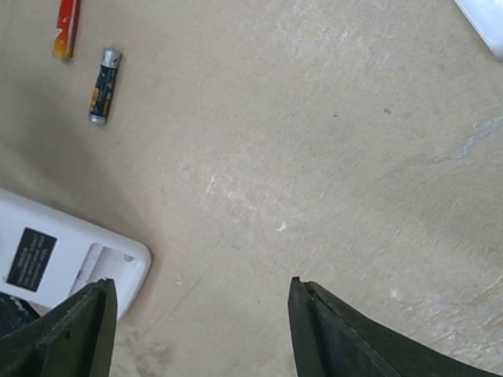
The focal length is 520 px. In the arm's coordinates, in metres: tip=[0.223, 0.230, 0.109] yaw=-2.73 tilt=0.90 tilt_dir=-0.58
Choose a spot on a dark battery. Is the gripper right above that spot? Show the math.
Dark battery: pixel (110, 56)
Spot straight below the gripper: (329, 230)
Error right in the picture ≈ -0.122 m
Error up in the picture ≈ 0.085 m
Picture right, in the arm's axes = (cos(yaw), sin(yaw)) = (cos(-2.73), sin(-2.73)) = (-0.916, -0.400)
Picture up, in the arm's axes = (-sin(yaw), cos(yaw)) = (0.400, -0.916)
Move = error right × picture right + error up × picture up = -0.122 × (-0.916, -0.400) + 0.085 × (0.400, -0.916) = (0.146, -0.029) m
Target = tip + move = (0.223, 0.230) + (0.146, -0.029) = (0.369, 0.201) m
Length of the move = √(0.146² + (-0.029)²) = 0.149 m
Lined up (within 0.02 m)? 0.149 ≥ 0.02, so no
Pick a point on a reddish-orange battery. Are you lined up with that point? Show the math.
Reddish-orange battery: pixel (69, 10)
Spot straight below the gripper: (329, 230)
Error right in the picture ≈ -0.154 m
Error up in the picture ≈ 0.114 m
Picture right, in the arm's axes = (cos(yaw), sin(yaw)) = (cos(-2.73), sin(-2.73)) = (-0.916, -0.400)
Picture up, in the arm's axes = (-sin(yaw), cos(yaw)) = (0.400, -0.916)
Move = error right × picture right + error up × picture up = -0.154 × (-0.916, -0.400) + 0.114 × (0.400, -0.916) = (0.187, -0.043) m
Target = tip + move = (0.223, 0.230) + (0.187, -0.043) = (0.410, 0.187) m
Length of the move = √(0.187² + (-0.043)²) = 0.192 m
Lined up (within 0.02 m)? 0.192 ≥ 0.02, so no
